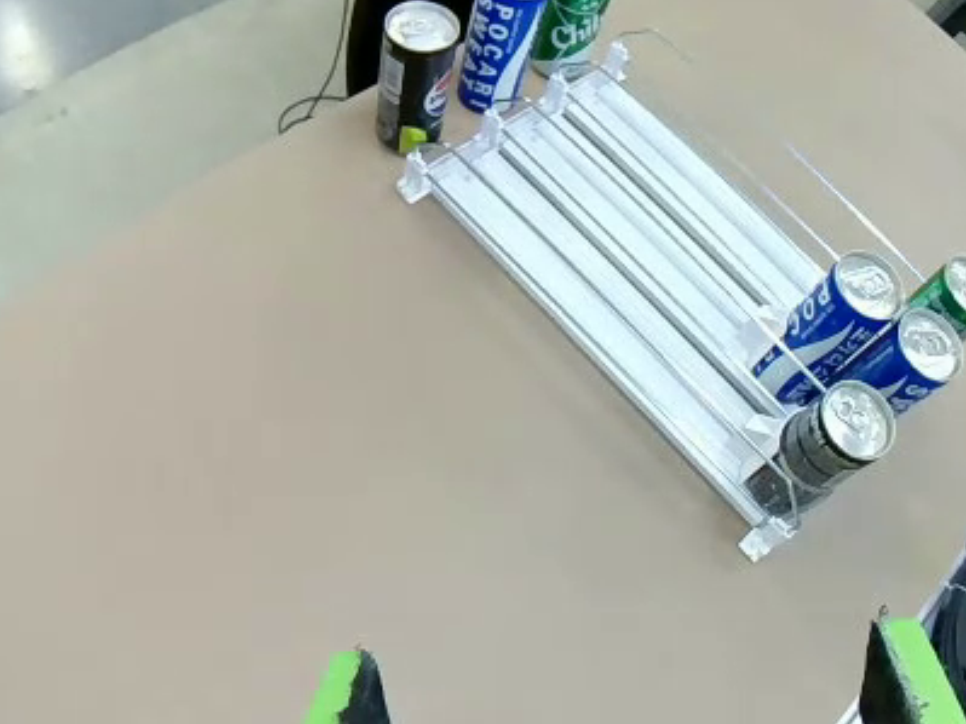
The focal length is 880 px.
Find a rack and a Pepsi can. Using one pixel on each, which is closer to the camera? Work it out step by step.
Rack: pixel (654, 248), depth ≈ 67.2 cm
Pepsi can: pixel (855, 301), depth ≈ 52.7 cm
Comparison: 52.7 < 67.2
Closer: Pepsi can
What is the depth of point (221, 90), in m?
1.688
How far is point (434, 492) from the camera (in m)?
0.557
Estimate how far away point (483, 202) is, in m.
0.649
